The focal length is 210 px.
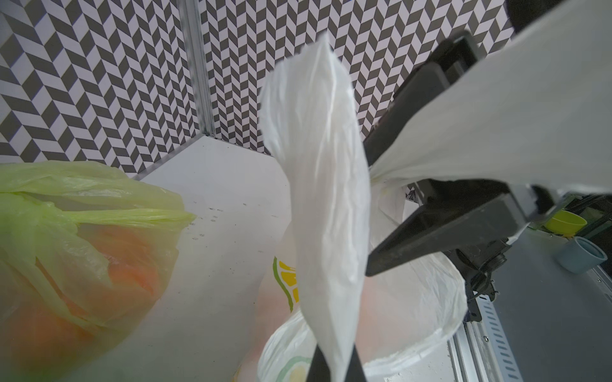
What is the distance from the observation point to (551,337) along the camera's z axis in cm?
43.7

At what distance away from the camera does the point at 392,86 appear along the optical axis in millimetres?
537

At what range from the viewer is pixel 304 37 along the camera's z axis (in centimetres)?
51.1

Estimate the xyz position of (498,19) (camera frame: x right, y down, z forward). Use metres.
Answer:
(0.354, -0.353, 0.436)

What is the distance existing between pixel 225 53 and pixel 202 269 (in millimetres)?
519

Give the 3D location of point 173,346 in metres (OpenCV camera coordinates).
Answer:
(-0.209, 0.186, 0.297)

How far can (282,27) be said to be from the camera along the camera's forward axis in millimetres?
508

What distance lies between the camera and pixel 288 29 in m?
0.508

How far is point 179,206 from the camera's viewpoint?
32.8cm

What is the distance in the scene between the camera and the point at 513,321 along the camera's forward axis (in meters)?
0.445

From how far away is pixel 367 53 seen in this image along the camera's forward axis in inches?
19.92

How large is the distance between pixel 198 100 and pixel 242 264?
490mm

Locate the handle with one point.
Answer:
[321, 198]

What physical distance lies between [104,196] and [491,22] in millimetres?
715

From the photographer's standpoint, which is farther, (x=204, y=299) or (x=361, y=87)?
(x=361, y=87)

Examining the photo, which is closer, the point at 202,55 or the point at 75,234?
the point at 75,234

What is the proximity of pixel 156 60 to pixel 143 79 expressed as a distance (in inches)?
2.16
